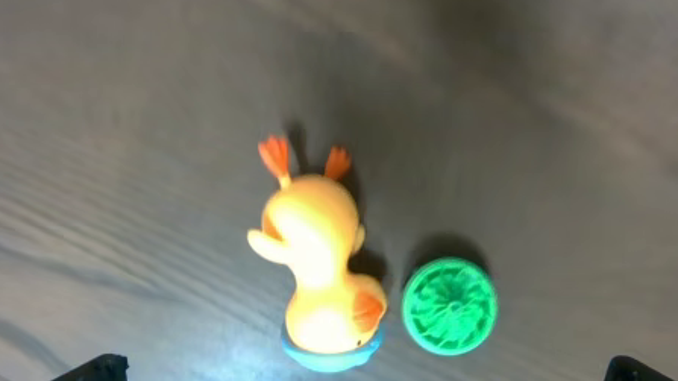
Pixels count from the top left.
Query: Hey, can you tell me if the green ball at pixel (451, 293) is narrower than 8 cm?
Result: yep
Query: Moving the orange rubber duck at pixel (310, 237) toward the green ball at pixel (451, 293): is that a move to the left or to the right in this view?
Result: right
